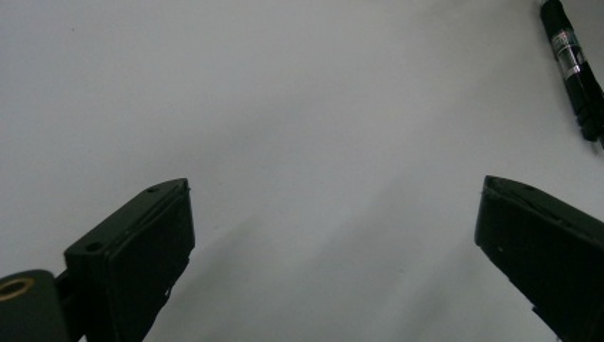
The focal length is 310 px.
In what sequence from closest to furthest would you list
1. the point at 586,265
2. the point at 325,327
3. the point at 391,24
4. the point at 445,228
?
1. the point at 586,265
2. the point at 325,327
3. the point at 445,228
4. the point at 391,24

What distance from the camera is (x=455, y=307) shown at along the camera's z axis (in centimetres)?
11.0

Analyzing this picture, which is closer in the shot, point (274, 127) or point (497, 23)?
point (274, 127)

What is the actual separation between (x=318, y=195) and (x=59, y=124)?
0.13 m

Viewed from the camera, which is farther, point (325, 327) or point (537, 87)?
point (537, 87)

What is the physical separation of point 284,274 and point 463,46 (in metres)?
0.18

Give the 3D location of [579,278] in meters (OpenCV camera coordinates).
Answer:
(0.055, 0.022, 0.062)

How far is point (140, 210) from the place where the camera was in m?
0.07

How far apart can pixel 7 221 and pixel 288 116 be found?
0.405 feet

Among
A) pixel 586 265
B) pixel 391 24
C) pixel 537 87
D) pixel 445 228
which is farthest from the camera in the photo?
pixel 391 24

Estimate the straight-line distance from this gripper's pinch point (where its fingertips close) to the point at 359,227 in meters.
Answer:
0.02

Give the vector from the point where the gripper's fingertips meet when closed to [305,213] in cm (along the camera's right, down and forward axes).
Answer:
(-0.8, 1.0, 1.4)

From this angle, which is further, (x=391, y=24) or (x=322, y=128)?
(x=391, y=24)

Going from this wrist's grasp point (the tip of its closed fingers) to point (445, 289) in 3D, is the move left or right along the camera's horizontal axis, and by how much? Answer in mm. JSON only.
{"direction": "right", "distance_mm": 43}

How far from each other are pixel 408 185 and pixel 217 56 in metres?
0.13

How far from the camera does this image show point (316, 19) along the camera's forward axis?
205 mm

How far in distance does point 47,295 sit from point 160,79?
0.14 metres

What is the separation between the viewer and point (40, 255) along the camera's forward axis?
0.11 m

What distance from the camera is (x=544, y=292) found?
0.07m

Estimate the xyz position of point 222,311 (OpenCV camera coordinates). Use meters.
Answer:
(-0.027, 0.048, 0.106)

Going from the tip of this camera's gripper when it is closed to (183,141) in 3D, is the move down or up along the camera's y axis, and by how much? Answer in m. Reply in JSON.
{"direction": "up", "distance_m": 0.021}

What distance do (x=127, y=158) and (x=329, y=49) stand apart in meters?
0.13

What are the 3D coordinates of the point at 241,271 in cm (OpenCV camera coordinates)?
(-2.2, 3.7, 11.4)

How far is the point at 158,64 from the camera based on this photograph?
0.567 ft

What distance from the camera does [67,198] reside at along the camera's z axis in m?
0.13

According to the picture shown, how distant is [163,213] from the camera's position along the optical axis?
0.07 m

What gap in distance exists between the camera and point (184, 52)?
0.590ft
